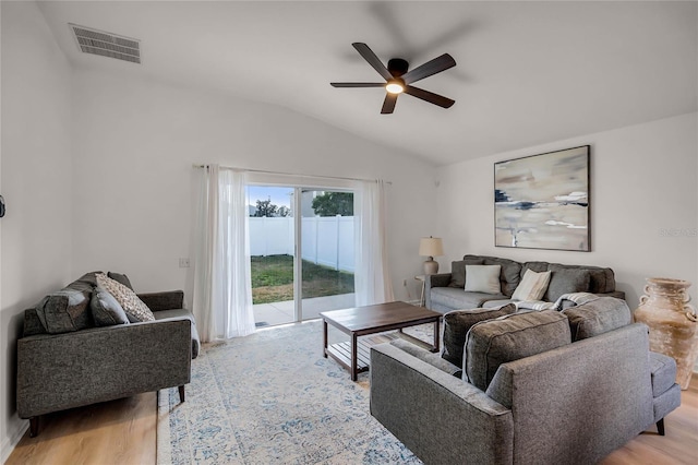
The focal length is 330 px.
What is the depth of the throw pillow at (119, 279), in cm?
335.0
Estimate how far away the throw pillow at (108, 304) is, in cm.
231.4
